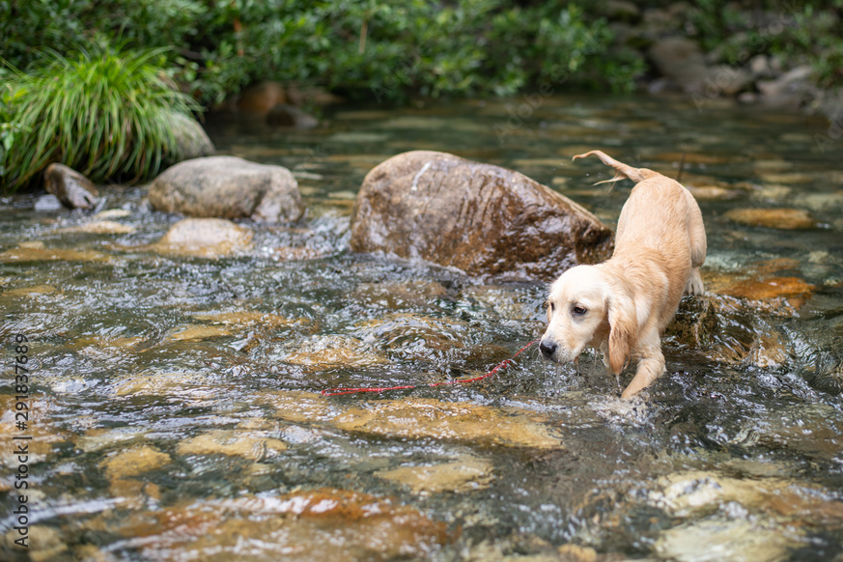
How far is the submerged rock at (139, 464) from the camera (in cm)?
289.1
